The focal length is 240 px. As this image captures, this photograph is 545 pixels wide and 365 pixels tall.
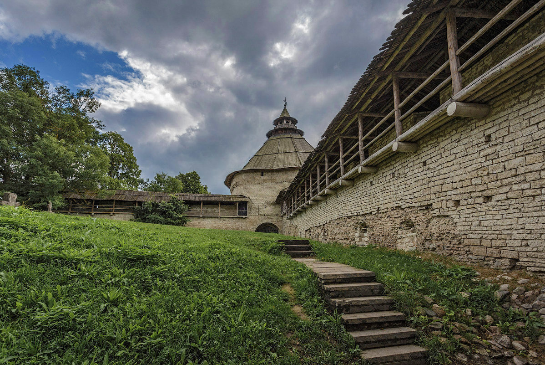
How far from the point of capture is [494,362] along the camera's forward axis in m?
2.82

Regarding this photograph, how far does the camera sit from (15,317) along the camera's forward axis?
257 centimetres

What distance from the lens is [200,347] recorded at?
2.63 meters

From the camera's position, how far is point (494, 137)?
4375 mm

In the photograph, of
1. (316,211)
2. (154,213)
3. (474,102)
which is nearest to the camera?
(474,102)

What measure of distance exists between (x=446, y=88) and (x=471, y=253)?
14.0 ft

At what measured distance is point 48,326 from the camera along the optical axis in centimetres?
249

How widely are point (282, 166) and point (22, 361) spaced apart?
25.5 metres

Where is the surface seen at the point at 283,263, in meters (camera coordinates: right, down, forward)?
(0.26, 1.96, 5.75)

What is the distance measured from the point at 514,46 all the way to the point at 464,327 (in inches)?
196

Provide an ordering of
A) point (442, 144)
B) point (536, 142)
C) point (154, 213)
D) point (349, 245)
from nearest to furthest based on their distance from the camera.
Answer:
point (536, 142) → point (442, 144) → point (349, 245) → point (154, 213)

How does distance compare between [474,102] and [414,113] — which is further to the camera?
[414,113]

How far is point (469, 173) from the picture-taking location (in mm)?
4832

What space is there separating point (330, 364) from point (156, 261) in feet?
10.8

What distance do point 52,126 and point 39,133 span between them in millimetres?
984

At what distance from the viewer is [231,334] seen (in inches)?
115

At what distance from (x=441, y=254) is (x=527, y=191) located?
2.16m

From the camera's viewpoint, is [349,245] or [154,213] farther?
[154,213]

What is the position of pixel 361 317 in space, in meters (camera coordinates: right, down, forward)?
(1.27, 1.92, 3.38)

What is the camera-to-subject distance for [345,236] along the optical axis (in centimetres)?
1033

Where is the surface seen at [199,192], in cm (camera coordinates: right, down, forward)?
(-1057, 145, 3438)

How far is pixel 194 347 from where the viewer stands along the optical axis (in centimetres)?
270
